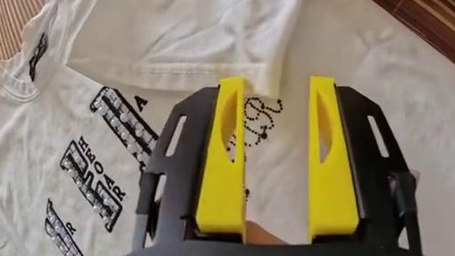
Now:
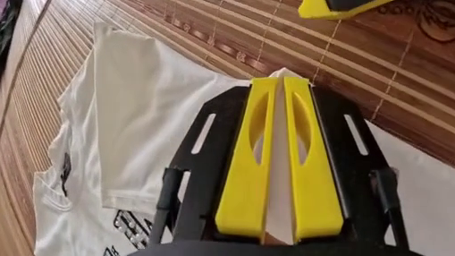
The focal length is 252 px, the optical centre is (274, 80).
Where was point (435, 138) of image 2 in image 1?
[444, 36]
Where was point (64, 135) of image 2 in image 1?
[47, 14]
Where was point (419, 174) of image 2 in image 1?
[430, 63]
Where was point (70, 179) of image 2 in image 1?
[43, 59]
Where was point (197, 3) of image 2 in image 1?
out of view
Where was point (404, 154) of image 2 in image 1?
[419, 43]
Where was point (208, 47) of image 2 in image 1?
out of view
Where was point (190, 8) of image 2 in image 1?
out of view
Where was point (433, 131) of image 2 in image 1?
[443, 30]
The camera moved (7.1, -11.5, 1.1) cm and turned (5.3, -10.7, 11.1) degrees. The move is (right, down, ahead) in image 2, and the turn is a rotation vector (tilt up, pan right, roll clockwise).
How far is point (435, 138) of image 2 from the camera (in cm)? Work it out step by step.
Match in image 1: (444, 36)
Lens distortion: too large to triangulate
Depth by eye ≈ 18.8 cm
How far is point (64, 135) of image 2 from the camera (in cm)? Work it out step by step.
Match in image 1: (47, 14)
Lens distortion: too large to triangulate
Depth by eye ≈ 37.4 cm
